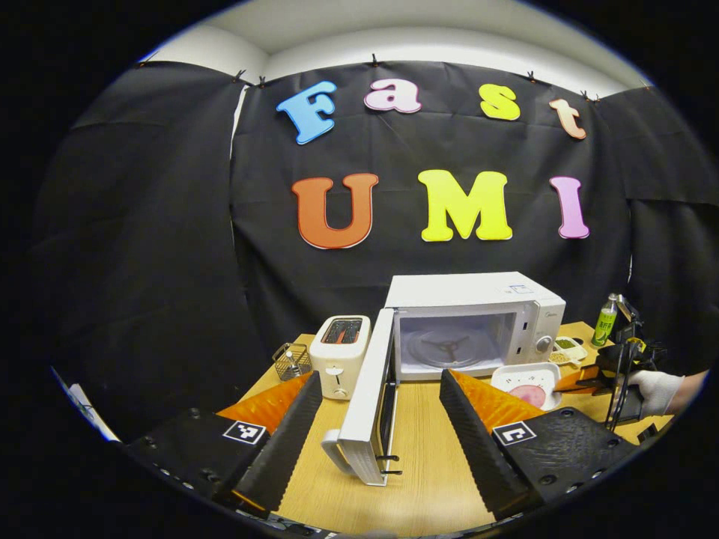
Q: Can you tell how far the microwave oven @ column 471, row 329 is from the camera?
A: about 626 millimetres
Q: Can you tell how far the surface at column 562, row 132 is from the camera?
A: about 571 millimetres
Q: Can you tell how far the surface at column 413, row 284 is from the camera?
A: about 597 millimetres
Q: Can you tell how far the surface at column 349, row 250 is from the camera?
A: about 808 millimetres
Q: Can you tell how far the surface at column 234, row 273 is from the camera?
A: about 793 millimetres
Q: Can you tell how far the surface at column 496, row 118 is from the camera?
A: about 649 millimetres
